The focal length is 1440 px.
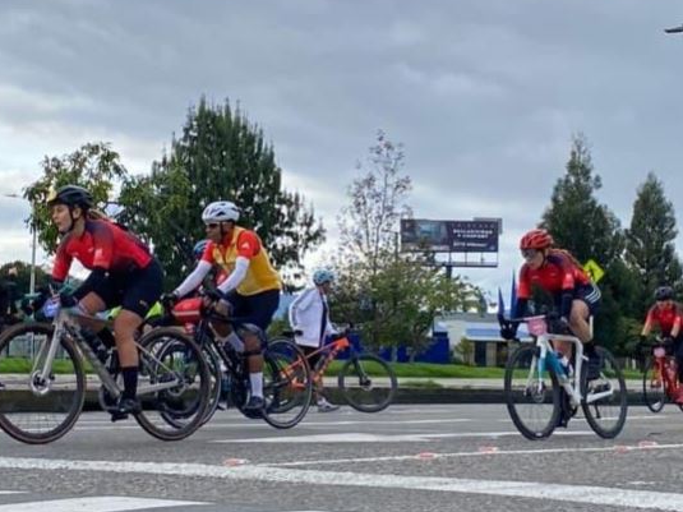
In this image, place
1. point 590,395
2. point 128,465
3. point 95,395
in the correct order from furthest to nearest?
point 95,395 > point 590,395 > point 128,465

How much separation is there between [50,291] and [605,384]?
4.46 metres

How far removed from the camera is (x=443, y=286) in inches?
2025

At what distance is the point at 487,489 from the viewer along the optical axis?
7.02 metres

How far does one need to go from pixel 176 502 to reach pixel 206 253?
509cm

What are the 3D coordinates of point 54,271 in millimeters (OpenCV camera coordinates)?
(-1946, 104, 9825)

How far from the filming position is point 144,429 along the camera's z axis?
10085 millimetres

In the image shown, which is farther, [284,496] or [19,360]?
[19,360]

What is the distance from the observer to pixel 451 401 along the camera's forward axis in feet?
79.9

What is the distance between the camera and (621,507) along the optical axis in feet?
21.0

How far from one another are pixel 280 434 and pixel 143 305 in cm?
180

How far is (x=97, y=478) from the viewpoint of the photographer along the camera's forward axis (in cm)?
735

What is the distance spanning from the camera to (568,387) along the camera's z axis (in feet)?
36.2

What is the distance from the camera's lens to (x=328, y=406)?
15895 millimetres

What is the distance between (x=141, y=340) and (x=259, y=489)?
3.41 m

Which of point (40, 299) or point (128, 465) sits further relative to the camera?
point (40, 299)

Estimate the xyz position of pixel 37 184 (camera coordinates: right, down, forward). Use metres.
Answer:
(-7.84, -1.85, 37.48)

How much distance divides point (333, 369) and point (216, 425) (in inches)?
251

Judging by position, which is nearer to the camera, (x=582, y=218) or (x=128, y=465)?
(x=128, y=465)

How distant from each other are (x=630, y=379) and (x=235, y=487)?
8754 mm

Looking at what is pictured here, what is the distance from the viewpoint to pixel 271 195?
69.9 meters

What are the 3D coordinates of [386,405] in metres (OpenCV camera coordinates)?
(0.52, 1.73, 16.73)

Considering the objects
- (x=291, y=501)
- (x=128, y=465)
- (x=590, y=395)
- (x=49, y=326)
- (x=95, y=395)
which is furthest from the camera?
(x=95, y=395)
